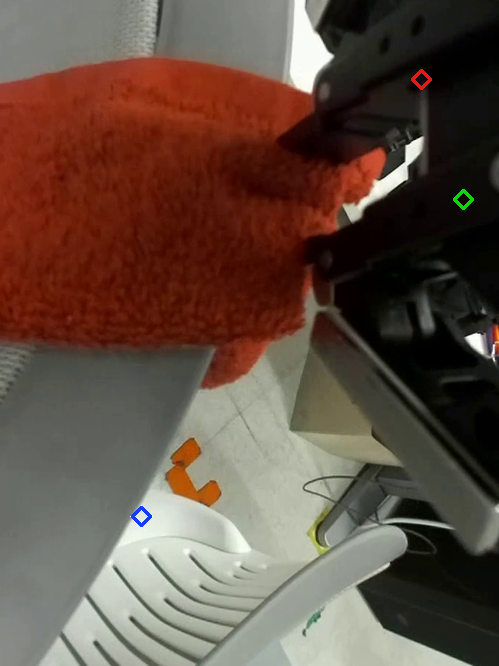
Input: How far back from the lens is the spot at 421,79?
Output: Around 4 inches.
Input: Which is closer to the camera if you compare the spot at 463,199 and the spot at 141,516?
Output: The spot at 463,199 sits closer.
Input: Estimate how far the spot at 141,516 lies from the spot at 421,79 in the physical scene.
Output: It comes to 24 inches.
